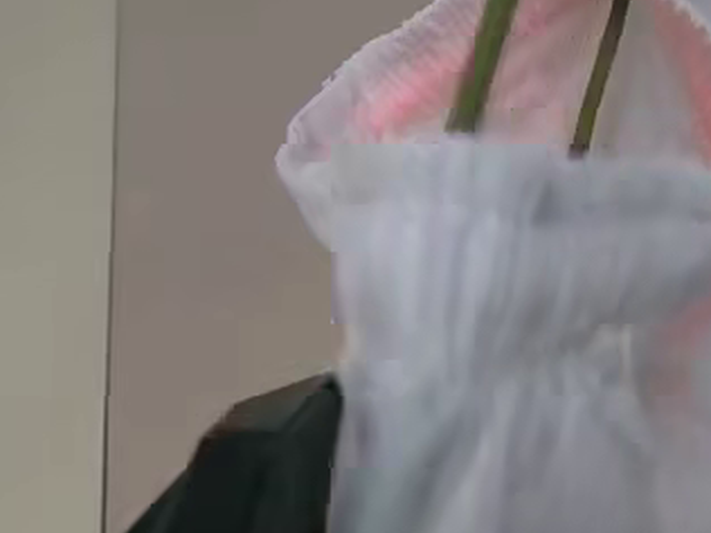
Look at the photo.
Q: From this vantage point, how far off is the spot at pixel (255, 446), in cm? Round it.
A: Somewhere near 8 centimeters.
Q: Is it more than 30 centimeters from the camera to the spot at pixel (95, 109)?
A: Yes
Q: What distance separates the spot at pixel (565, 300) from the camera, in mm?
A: Roughly 89 millimeters from the viewpoint.
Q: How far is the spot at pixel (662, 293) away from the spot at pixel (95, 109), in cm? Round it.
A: Somewhere around 44 centimeters.
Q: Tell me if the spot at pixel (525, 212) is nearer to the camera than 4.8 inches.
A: Yes
